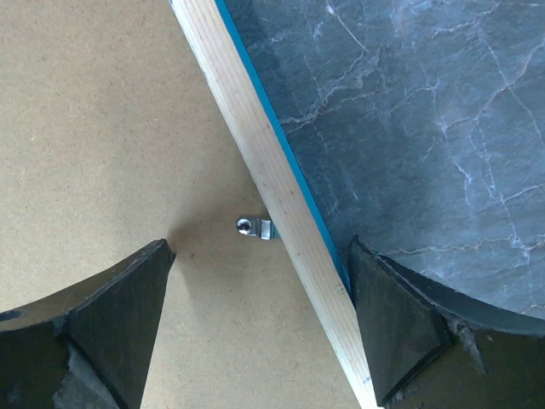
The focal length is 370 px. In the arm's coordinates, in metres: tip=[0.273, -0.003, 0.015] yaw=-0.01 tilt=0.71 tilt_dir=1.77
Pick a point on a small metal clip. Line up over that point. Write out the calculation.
Small metal clip: pixel (254, 226)
Going straight down, the gripper lands at: (260, 242)
Error right in the picture ≈ -0.002 m
Error up in the picture ≈ 0.008 m
Picture right, in the arm's axes = (cos(yaw), sin(yaw)) = (cos(-0.01), sin(-0.01)) = (1.000, -0.010)
Picture up, in the arm's axes = (-sin(yaw), cos(yaw)) = (0.010, 1.000)
Move = error right · picture right + error up · picture up = -0.002 · (1.000, -0.010) + 0.008 · (0.010, 1.000) = (-0.002, 0.008) m
Goal = tip + move = (0.273, -0.003) + (-0.002, 0.008) = (0.271, 0.005) m
Distance to move = √((-0.002)² + 0.008²) = 0.008 m
Lined up to begin with (within 0.02 m)? 0.008 < 0.02, so yes
